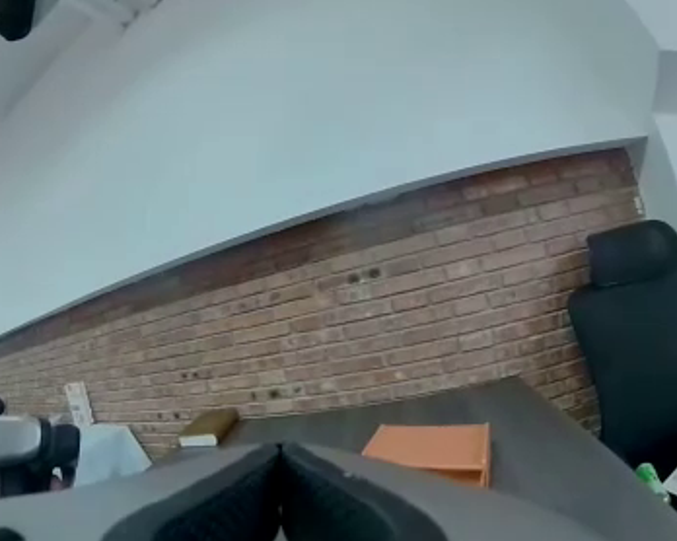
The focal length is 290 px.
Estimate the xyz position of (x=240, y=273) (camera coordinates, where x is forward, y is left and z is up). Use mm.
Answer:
(1034, 359, -7)

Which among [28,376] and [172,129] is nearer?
[172,129]

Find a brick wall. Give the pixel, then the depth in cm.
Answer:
[401, 318], 95.3 cm

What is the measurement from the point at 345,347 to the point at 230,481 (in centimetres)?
92.4

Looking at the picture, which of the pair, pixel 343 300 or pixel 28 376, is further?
pixel 28 376

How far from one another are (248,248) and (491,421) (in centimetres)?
93.1

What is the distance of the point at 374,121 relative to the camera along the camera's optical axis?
853mm

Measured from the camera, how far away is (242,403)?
1020 mm

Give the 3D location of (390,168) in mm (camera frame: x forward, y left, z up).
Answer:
(844, -152, 294)

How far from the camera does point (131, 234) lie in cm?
95.8

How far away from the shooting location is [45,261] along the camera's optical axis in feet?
3.416

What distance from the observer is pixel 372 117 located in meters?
0.853

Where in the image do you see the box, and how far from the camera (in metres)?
(430,450), 0.515 metres

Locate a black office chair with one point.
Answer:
[652,343]

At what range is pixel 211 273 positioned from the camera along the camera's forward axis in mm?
1051

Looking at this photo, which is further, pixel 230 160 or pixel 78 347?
pixel 78 347

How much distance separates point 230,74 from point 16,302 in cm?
175.2

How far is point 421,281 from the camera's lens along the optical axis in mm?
949

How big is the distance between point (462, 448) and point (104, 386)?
1.588 metres

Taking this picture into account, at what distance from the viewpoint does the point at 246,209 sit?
0.897 meters
